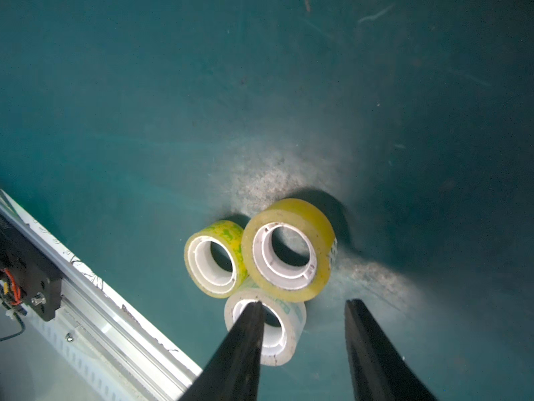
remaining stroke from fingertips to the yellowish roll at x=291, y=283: 24 mm
